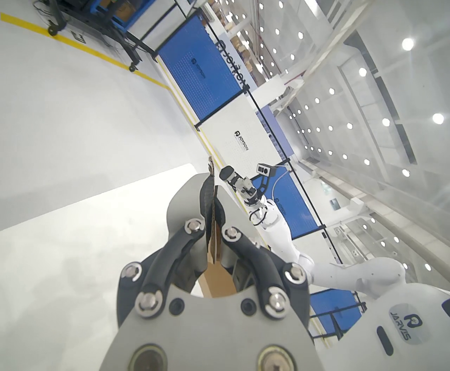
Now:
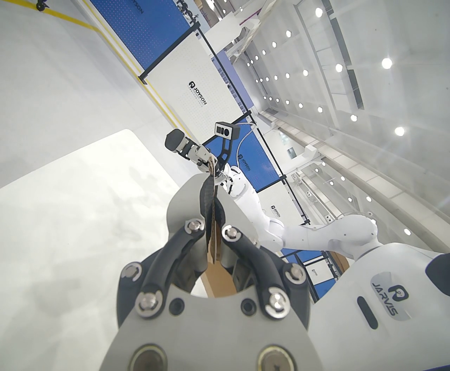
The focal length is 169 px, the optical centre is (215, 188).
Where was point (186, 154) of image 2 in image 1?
[233, 184]
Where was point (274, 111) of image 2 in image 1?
[316, 160]
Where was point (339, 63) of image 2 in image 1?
[386, 118]
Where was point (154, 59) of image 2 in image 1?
[209, 112]
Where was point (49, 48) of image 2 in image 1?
[135, 99]
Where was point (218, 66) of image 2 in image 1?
[261, 118]
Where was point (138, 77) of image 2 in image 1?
[194, 125]
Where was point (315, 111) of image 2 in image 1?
[361, 163]
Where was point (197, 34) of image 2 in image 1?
[245, 93]
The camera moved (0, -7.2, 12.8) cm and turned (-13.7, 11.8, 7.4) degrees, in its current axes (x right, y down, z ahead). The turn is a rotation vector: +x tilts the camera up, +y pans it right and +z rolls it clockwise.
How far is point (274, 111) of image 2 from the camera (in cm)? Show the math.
In image 1: (316, 160)
Lens distortion: small
Corrected for the turn = (316, 160) rotated by (13.7, -11.8, -7.4) degrees = (272, 110)
Disparity in x = 272 - 274 = -2 px, too small to triangulate
Depth by eye ≈ 705.0 cm
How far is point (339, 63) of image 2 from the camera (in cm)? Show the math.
In image 1: (386, 118)
Lens distortion: too large to triangulate
Depth by eye ≈ 366.2 cm
